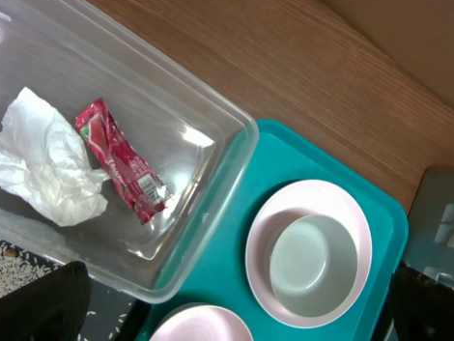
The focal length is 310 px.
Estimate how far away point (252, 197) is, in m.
0.400
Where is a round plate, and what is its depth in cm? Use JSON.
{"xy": [310, 197], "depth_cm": 41.6}
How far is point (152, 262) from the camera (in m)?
0.350
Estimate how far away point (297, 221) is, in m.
0.413
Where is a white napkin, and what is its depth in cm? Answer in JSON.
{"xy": [33, 161], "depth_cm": 28.5}
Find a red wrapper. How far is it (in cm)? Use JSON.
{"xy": [140, 187], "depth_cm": 32.1}
